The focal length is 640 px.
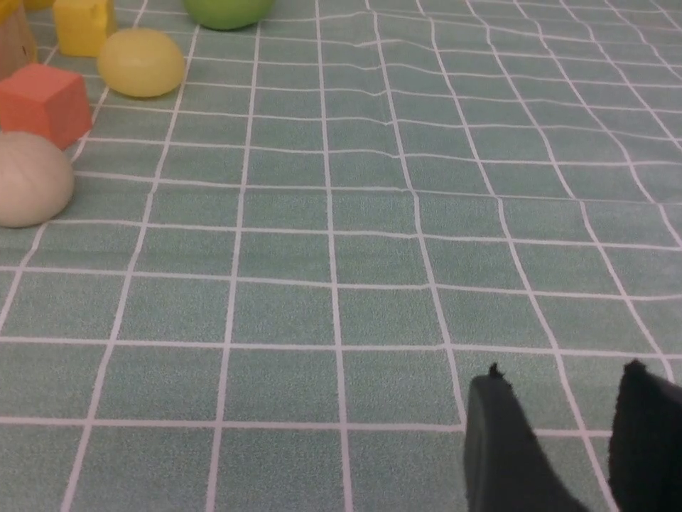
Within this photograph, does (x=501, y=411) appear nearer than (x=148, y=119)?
Yes

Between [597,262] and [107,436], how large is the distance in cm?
24.5

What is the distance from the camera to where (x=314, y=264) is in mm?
314

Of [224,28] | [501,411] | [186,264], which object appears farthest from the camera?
[224,28]

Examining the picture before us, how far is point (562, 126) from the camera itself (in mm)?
435

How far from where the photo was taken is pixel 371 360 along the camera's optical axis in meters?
0.272

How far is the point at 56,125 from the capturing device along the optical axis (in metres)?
0.353

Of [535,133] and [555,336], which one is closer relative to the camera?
[555,336]

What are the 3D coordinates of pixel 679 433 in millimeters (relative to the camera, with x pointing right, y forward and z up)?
(47, 91, -25)

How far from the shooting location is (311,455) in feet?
0.776

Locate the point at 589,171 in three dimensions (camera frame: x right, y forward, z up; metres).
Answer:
(0.148, 0.396, 0.051)

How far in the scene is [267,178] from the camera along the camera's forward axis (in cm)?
36.5

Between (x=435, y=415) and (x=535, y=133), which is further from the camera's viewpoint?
(x=535, y=133)

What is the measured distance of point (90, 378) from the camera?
25.4cm

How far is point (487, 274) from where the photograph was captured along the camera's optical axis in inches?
12.51

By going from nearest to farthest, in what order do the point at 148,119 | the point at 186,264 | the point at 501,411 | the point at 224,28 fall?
the point at 501,411 < the point at 186,264 < the point at 148,119 < the point at 224,28

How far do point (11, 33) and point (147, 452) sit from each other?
0.273m

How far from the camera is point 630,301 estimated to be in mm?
312

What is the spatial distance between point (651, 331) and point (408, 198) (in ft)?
0.447

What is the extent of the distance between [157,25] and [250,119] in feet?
0.530

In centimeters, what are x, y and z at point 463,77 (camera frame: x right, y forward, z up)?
(8.8, 47.6, 12.9)

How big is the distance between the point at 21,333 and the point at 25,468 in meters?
0.066

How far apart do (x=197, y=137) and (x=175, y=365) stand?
17.6cm
